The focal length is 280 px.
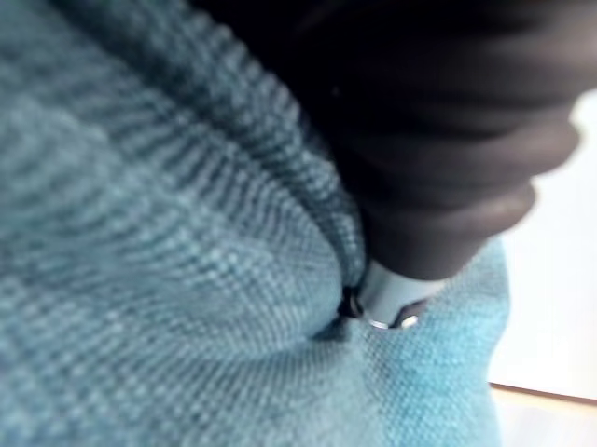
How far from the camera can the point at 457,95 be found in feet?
0.20

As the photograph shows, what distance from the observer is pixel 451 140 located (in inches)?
2.55

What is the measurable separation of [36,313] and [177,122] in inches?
1.53

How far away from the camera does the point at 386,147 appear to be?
0.216 feet

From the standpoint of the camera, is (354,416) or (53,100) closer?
(53,100)

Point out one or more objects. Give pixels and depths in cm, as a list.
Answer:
- cushion (169, 262): 5.4 cm

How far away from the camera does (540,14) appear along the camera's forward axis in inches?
1.36

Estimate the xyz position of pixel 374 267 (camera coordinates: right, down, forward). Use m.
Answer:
(0.023, 0.011, 0.092)

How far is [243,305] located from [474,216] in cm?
6.6

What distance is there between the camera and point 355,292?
0.10 meters

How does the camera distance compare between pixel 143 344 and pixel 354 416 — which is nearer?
pixel 143 344

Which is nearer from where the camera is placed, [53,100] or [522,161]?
[53,100]

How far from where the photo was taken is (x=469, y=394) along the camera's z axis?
97mm

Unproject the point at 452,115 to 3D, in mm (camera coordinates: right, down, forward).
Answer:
(34, -26, 63)

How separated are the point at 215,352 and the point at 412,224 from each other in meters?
0.06

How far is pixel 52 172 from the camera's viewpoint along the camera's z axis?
0.04 meters

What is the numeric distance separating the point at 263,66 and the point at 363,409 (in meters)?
0.10

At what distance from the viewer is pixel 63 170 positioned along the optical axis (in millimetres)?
42
